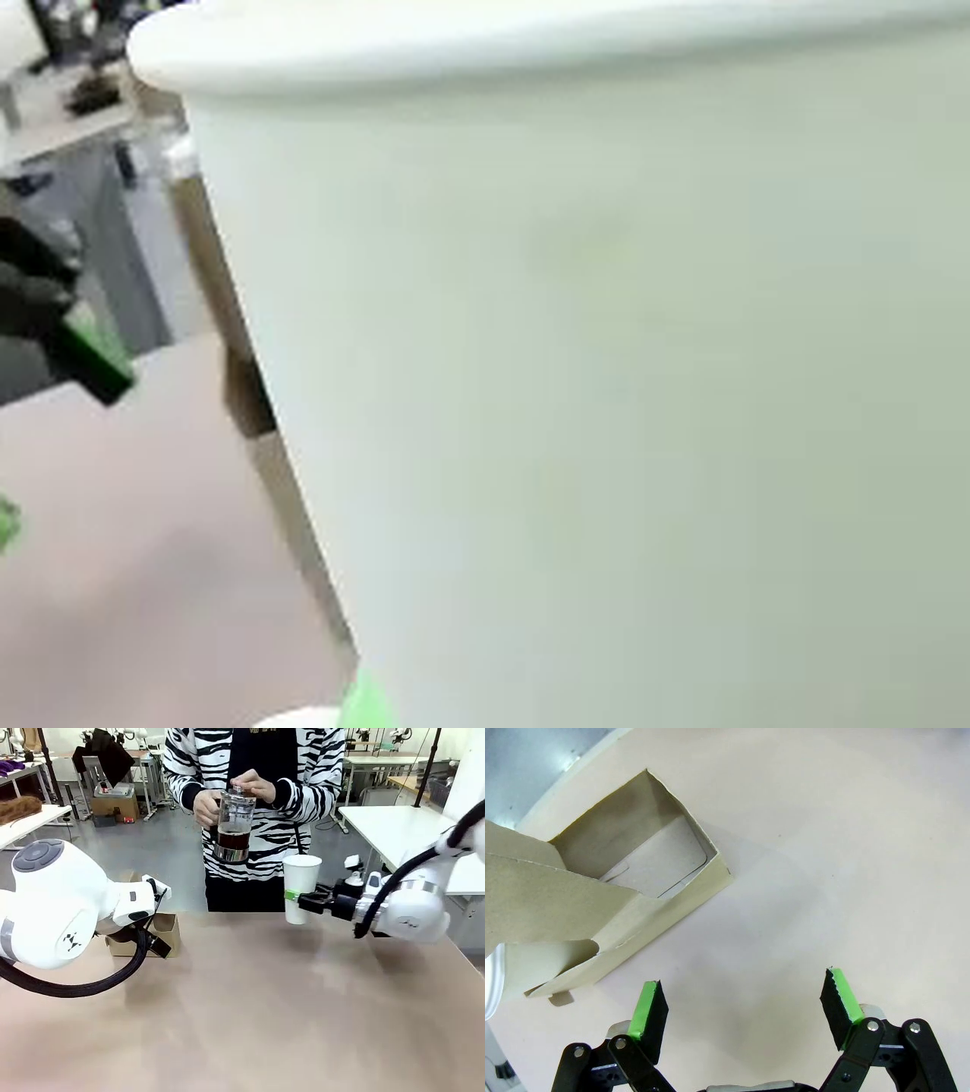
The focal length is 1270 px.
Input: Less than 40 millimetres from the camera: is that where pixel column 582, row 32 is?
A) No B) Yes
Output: A
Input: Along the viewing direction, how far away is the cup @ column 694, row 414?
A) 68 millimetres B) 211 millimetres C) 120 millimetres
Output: A
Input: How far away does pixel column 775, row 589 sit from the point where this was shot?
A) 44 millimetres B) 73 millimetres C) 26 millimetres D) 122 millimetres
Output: B
